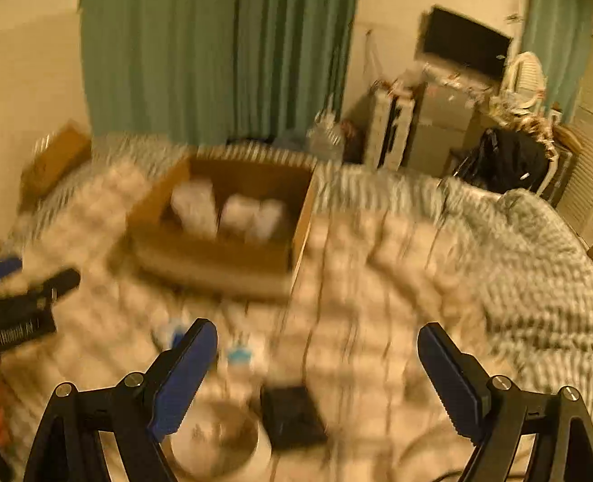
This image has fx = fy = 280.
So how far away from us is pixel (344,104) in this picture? ~82.6 inches
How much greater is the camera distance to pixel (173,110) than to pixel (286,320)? ~39.4 inches
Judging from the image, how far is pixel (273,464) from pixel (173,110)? ~64.2 inches
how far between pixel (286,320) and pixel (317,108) ~86.7 inches
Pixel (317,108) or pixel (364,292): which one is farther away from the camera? Pixel (317,108)
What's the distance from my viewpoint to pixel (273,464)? ~6.8 inches
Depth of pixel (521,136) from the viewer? ~38.8 inches
